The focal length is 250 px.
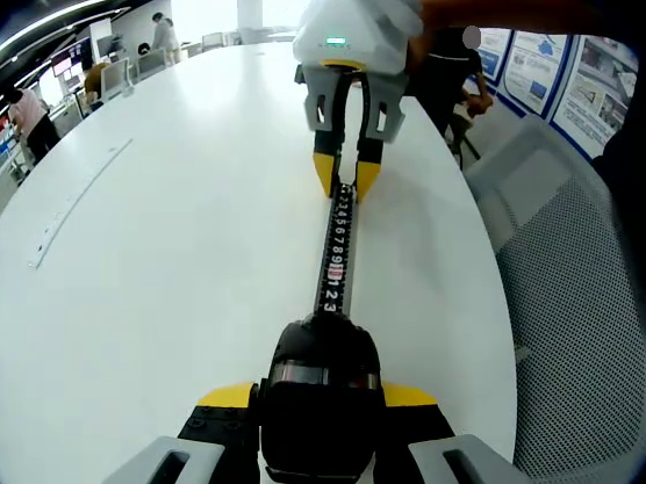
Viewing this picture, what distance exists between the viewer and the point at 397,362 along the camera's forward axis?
153mm

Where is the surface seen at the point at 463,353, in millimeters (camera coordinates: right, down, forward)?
(111, 86, 158)

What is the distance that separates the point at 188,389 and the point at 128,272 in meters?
0.127

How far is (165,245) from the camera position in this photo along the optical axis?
200 millimetres

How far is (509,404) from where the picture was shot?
12.7 cm

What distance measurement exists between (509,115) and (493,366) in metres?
1.846

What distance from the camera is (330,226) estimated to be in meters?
0.216

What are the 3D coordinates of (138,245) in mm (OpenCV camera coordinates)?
(-184, -1, 198)

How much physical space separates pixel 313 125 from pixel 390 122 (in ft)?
0.228

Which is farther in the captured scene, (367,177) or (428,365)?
(367,177)

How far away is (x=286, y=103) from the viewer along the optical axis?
0.415 meters

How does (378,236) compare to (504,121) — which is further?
(504,121)

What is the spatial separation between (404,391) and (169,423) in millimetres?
156

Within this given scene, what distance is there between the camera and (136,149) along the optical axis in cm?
31.8

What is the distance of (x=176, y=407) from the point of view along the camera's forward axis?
11.9cm

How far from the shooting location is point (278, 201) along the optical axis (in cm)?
24.2

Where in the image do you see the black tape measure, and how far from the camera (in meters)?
[320,361], 0.076 meters

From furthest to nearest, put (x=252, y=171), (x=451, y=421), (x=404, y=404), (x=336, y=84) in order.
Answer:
1. (x=252, y=171)
2. (x=336, y=84)
3. (x=451, y=421)
4. (x=404, y=404)
